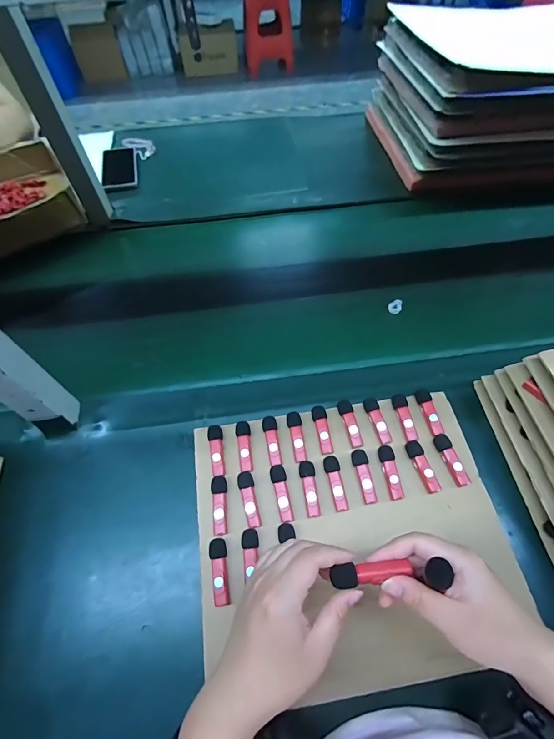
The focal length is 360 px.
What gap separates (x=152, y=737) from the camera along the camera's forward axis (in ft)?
1.14

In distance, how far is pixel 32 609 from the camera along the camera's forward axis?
15.59 inches

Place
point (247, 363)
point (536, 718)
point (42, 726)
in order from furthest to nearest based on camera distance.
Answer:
point (247, 363)
point (42, 726)
point (536, 718)

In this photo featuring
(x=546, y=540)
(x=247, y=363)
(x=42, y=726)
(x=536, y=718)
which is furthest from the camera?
(x=247, y=363)

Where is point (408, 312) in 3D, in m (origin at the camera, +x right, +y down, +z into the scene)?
(0.249, -0.108, 0.678)

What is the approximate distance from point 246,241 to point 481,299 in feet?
1.62

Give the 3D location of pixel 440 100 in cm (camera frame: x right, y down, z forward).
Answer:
(28.8, -47.2, 63.1)

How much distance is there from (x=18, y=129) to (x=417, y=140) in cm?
94.4

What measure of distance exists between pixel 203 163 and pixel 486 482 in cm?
84.6

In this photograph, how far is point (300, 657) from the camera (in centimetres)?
25.1

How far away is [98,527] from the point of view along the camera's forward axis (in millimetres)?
433

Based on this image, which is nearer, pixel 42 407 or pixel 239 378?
pixel 42 407

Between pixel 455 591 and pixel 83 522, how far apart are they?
15.90 inches

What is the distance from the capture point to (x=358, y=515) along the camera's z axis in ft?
1.43

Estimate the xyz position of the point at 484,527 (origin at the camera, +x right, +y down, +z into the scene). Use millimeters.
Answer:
(243, 185, 422)

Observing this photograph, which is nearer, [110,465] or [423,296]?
[110,465]

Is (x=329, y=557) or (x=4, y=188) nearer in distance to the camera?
(x=329, y=557)

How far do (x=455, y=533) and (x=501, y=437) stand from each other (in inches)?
5.60

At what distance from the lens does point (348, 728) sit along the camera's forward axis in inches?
13.23

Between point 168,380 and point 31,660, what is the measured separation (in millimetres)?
342

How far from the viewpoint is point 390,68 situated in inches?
32.23

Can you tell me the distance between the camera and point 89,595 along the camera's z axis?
1.324ft

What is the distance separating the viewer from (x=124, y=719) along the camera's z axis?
13.92 inches
